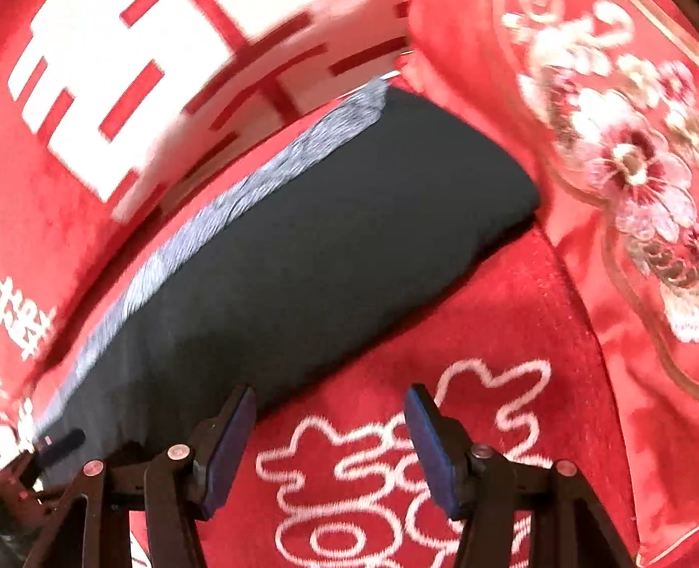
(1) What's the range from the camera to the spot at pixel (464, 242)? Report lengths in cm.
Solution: 14.3 cm
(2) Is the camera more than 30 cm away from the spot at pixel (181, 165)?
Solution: no
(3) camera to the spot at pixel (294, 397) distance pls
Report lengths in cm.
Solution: 15.6 cm
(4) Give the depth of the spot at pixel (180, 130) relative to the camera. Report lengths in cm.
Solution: 17.3 cm
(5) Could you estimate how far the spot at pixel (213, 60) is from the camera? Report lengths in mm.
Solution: 142 mm
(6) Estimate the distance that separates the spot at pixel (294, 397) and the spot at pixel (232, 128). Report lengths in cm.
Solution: 18.9 cm
